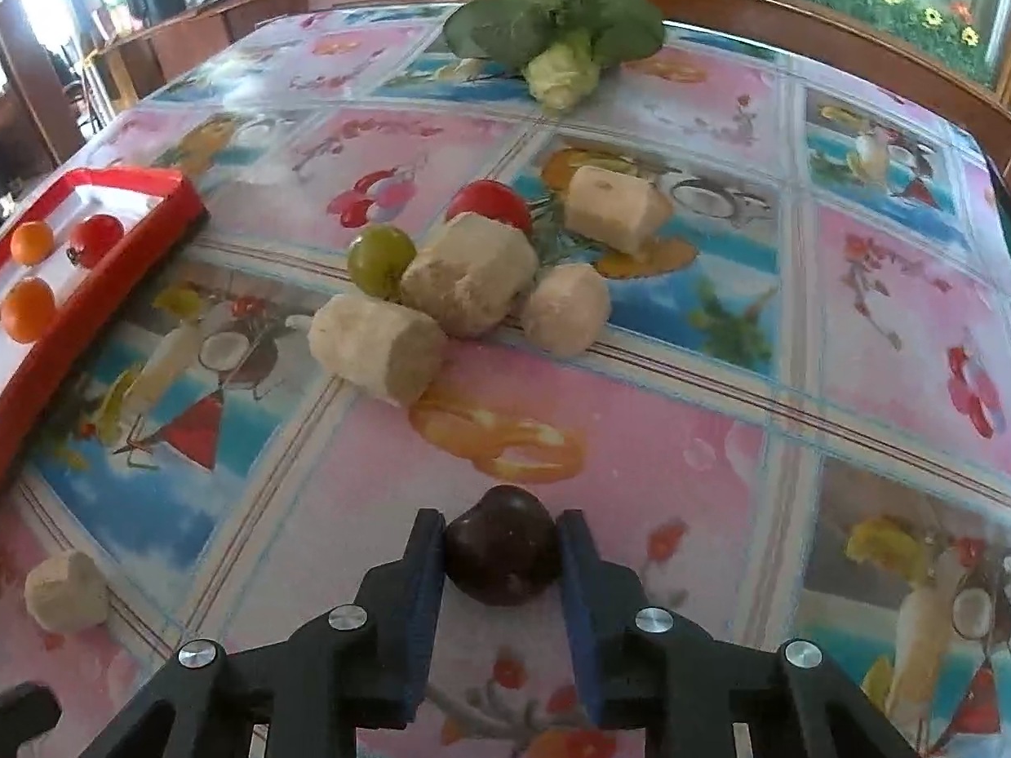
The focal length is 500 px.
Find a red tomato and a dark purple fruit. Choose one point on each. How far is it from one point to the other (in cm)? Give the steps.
Red tomato: at (489, 205), depth ≈ 15.8 cm
Dark purple fruit: at (501, 556), depth ≈ 10.6 cm
Offset across the image ≈ 9.8 cm
Depth offset = 15.8 - 10.6 = 5.2 cm
Straight-line distance = √(offset across the image² + depth offset²) = √(9.8² + 5.2²) = 11.1 cm
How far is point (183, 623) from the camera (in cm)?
11.6
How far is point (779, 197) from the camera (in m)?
0.21
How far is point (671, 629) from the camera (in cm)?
7.5
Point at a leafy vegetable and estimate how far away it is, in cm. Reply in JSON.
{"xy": [560, 33], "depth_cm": 22.8}
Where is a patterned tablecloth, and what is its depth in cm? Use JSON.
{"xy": [907, 307], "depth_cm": 16.6}
